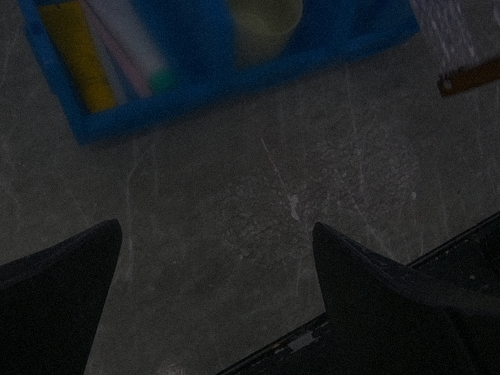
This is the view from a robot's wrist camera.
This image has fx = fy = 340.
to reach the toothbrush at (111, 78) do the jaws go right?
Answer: No.
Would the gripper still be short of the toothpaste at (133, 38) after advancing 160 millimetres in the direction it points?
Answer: Yes.
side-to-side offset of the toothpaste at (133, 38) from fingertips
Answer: Left by 99 millimetres.
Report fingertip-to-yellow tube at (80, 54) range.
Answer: Around 288 millimetres.
